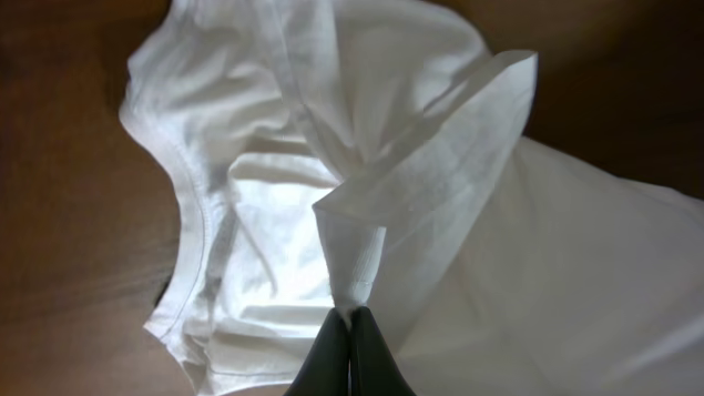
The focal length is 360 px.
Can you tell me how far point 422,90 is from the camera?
0.20 meters

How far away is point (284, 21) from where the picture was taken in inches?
7.26

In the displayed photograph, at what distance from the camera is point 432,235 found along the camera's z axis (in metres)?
0.22

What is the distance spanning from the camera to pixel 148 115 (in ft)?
0.65

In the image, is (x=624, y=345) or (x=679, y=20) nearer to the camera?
(x=679, y=20)

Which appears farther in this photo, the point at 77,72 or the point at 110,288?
the point at 110,288

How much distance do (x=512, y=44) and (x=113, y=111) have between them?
0.22 m

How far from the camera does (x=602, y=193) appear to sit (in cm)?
23.7

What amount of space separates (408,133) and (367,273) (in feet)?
0.41

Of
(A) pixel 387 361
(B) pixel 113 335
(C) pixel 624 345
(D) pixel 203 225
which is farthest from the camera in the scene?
(B) pixel 113 335

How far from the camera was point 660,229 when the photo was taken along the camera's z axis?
0.24 m

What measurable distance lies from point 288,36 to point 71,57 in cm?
11.0

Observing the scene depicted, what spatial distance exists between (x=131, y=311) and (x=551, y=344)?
1.001 ft

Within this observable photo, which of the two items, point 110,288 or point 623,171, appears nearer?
point 623,171

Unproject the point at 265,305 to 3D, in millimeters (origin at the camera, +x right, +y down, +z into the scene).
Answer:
(-58, 73, 243)

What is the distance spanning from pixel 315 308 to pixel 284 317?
23mm

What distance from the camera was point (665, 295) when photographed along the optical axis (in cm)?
24.9

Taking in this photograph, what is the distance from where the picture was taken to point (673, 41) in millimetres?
195

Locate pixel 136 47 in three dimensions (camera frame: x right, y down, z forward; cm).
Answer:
(-10.9, -7.6, 18.1)

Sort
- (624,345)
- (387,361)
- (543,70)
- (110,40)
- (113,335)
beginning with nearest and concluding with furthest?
(387,361)
(110,40)
(543,70)
(624,345)
(113,335)

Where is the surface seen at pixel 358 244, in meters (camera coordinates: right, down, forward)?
(0.002, 0.013, 0.103)

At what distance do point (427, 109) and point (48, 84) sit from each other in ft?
0.66

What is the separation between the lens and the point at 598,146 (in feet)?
0.73
